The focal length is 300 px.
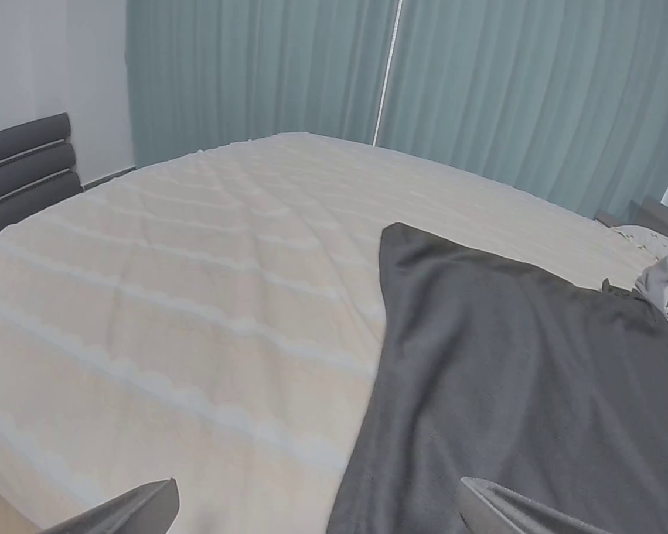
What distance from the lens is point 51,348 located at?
16.4 centimetres

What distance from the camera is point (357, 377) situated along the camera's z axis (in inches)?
7.81

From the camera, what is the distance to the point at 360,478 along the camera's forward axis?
134 mm

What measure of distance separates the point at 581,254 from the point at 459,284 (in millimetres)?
533

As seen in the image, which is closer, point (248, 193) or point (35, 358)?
point (35, 358)

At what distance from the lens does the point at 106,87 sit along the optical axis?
151.1 cm

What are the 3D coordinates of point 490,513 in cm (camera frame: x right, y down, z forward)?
(4.4, 6.4, 6.0)

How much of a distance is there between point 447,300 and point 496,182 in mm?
1147

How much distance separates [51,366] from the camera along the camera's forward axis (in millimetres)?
151

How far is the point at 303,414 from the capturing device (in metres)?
0.17

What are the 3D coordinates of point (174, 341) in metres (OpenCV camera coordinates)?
(-0.114, 0.049, 0.194)

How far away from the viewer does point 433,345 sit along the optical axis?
0.23 metres

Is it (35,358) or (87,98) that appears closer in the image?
(35,358)

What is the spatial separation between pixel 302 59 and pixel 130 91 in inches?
46.15

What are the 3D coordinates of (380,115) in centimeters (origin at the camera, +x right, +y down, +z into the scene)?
(24.3, -79.7, 155.5)

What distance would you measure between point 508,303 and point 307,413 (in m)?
0.27

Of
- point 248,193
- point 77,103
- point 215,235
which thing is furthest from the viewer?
point 77,103

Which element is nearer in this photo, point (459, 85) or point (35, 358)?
point (35, 358)

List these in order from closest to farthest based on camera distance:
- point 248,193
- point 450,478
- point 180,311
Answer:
point 450,478 < point 180,311 < point 248,193

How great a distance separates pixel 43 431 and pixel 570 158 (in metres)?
2.04

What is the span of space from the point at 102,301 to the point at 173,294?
2.47 inches

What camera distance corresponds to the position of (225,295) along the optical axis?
0.25m

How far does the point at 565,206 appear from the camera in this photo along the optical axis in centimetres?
150.7
